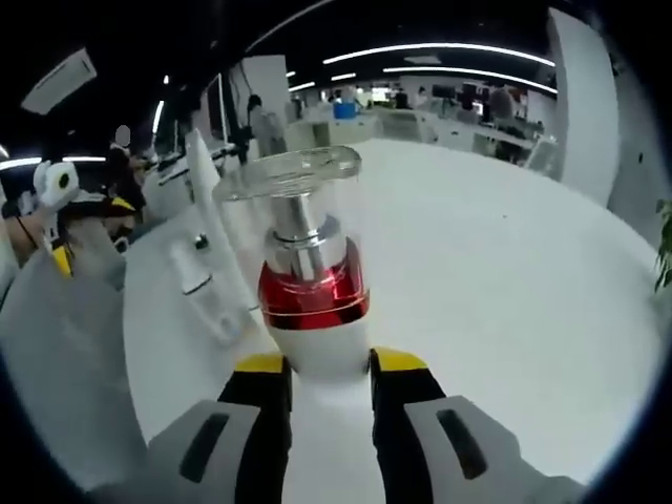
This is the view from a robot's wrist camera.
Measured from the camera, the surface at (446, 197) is 15.8 inches away.
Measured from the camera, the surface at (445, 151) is 29.8 inches away.
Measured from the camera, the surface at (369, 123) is 89.6 inches away.
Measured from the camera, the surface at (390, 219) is 13.8 inches away.
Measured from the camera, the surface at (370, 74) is 138.0 inches away.
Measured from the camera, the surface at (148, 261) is 13.9 inches away.
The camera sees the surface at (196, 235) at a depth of 16.0 inches.
